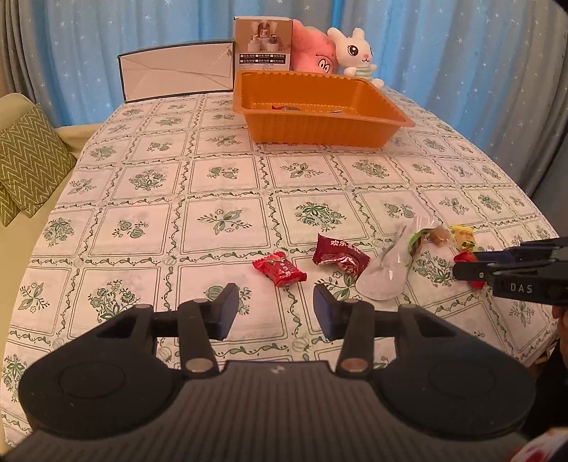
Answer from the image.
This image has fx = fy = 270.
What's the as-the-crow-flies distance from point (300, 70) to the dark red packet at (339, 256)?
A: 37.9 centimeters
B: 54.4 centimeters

B

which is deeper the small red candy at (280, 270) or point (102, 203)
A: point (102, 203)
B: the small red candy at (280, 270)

A

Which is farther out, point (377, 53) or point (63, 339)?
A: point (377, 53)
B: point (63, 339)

A

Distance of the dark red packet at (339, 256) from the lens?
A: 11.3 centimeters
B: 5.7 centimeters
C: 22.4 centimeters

C

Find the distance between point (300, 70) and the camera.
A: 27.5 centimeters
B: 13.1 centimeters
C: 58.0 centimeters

C

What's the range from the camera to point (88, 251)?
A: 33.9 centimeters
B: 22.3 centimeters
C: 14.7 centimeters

B

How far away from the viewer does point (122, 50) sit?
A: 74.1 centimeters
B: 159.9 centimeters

A

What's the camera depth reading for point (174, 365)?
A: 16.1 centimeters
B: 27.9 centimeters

A

